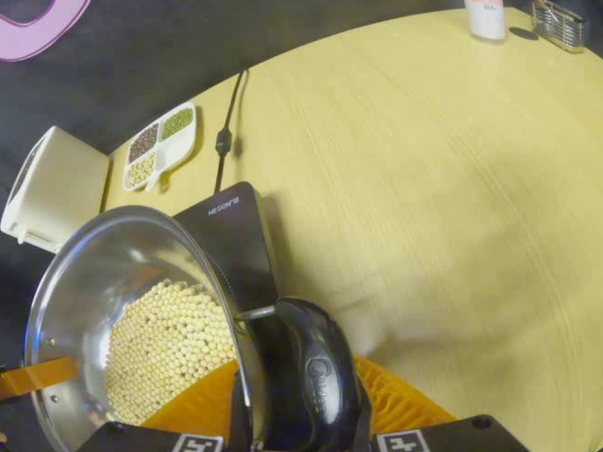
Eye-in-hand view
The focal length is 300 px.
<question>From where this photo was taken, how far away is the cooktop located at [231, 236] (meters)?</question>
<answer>about 0.239 m</answer>
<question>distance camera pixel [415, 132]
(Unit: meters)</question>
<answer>about 0.282 m</answer>
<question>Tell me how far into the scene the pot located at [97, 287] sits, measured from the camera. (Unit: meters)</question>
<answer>about 0.233 m</answer>
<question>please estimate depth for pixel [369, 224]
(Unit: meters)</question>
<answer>about 0.259 m</answer>
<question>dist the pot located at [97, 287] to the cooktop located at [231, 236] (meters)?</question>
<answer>about 0.152 m</answer>
